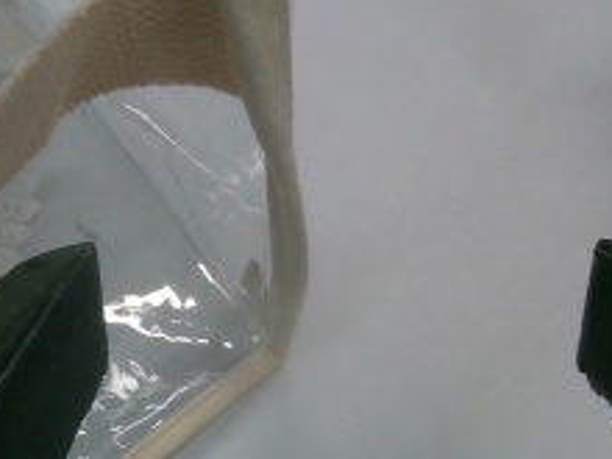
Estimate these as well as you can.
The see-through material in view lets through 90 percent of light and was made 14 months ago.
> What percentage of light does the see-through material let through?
90 percent
> What's the depth to the spot at <48, 427>? Reply in plain English.
I'd estimate 7.6cm.
> Determine the additional camera distance of the spot at <226, 365> over the cream strap at <143, 37>. Reply in plain English.
The spot at <226, 365> is 14.2cm farther back.
> What is the Euclidean distance between the spot at <79, 293> and the cream strap at <143, 37>? Reply in plain English.
approx 4.8cm
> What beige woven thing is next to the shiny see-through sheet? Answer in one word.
Strap
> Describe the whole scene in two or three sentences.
A shiny, clear plastic item with beige woven fabric along its edges lies on the left side of a plain, pale surface. Dark gripper fingers enter from the left and right edges of the view. The right side of the surface is mostly empty.
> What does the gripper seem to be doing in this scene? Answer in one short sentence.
It seems to be reaching with open jaws to grasp part of the item below it.
> For the log: distance between the spot at <588, 40> and the spot at <457, 246>? Reply in plain English.
The distance is about 24.9cm.
